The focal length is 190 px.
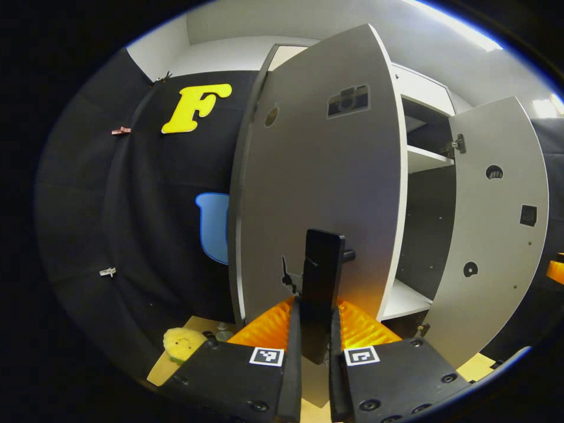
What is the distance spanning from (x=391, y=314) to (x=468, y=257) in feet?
0.510

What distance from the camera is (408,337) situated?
0.236m

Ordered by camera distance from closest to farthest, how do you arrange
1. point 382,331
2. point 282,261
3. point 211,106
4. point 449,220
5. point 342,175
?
point 382,331
point 342,175
point 282,261
point 449,220
point 211,106

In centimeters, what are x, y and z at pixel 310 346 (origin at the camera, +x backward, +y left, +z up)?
(-10.0, -1.5, -10.9)

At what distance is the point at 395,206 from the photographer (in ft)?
0.288

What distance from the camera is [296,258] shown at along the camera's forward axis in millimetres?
146

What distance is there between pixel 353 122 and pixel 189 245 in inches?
18.97

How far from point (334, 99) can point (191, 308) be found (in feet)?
2.089

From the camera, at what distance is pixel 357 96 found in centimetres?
10.4

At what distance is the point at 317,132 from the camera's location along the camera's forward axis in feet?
0.438

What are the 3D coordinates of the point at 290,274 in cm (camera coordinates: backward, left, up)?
(-14.9, -0.6, -5.9)

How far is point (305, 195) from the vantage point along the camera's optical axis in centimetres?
14.0

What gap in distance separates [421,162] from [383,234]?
23.8cm

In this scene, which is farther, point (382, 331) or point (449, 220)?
point (449, 220)

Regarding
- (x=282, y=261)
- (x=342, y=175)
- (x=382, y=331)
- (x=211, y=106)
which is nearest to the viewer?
(x=382, y=331)

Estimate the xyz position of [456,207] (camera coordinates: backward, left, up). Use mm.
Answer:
(-195, -265, 8)

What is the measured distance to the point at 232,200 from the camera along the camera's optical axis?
0.210 meters

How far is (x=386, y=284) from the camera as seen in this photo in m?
0.091

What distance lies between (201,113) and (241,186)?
40.1 cm

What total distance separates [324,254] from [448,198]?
27.2cm

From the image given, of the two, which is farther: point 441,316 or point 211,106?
point 211,106

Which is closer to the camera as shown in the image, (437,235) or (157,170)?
(437,235)

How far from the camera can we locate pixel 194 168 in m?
0.441
